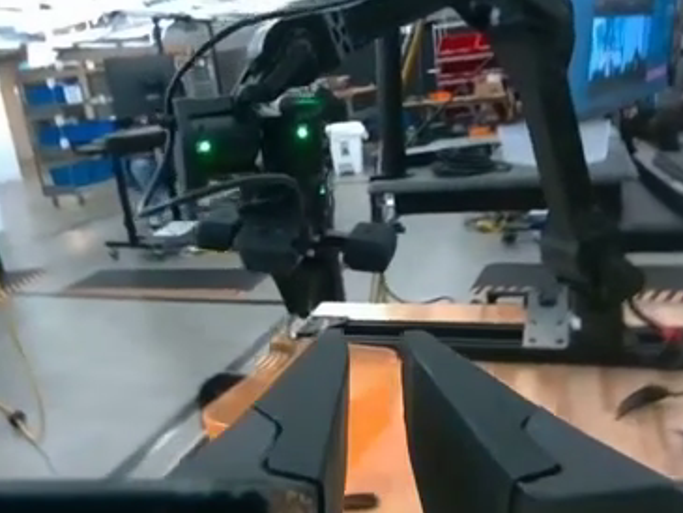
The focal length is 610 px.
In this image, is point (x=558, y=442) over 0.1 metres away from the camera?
No.
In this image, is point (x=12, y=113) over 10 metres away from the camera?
No.
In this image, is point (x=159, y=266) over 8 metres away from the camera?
No.
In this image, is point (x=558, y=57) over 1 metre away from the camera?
No.
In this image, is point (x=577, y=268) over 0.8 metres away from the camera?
No.
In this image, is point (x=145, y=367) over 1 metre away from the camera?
Yes.
